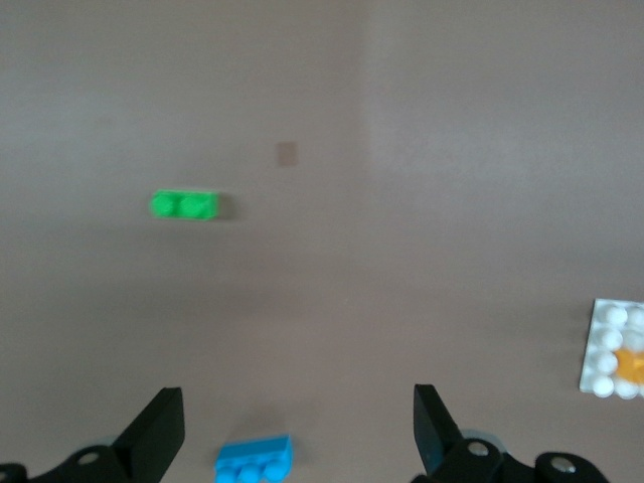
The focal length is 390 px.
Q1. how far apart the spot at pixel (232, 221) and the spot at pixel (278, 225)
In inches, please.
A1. 2.3

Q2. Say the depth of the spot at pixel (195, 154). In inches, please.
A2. 19.0

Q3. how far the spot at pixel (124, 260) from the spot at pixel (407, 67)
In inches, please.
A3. 16.9

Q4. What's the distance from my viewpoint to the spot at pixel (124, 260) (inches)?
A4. 19.8

